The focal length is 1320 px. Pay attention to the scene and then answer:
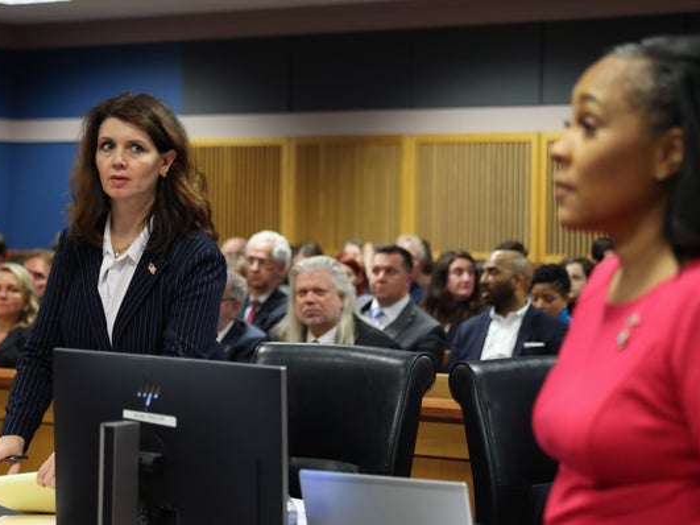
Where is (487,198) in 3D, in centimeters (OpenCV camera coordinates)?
(123, -57, 1186)

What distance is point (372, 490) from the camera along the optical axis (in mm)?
2047

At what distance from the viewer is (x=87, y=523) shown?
222 cm

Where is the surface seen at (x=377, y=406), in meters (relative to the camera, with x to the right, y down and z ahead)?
(0.06, 0.33, 3.05)

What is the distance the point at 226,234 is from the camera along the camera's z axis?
1312cm

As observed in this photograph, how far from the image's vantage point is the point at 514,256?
7336 mm

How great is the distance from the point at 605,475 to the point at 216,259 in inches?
65.2

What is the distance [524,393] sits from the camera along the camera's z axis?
2.97 m

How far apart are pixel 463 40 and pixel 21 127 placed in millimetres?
5135

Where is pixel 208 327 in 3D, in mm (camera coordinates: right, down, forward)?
(-311, 144, 2940)

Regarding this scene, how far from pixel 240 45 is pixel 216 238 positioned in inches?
396

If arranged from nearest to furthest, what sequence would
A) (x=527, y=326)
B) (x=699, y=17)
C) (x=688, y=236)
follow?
1. (x=688, y=236)
2. (x=527, y=326)
3. (x=699, y=17)

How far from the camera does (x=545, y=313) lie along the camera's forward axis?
7035 millimetres

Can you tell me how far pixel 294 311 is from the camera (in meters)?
6.56

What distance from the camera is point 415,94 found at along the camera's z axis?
39.8 feet

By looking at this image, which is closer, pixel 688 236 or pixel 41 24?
pixel 688 236

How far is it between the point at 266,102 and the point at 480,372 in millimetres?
10126

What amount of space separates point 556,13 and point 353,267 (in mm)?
3475

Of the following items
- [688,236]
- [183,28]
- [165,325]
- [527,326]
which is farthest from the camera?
[183,28]

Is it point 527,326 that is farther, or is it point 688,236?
point 527,326

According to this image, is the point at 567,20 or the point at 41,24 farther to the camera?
the point at 41,24

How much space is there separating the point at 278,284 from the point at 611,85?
734 cm

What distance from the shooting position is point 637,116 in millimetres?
1441
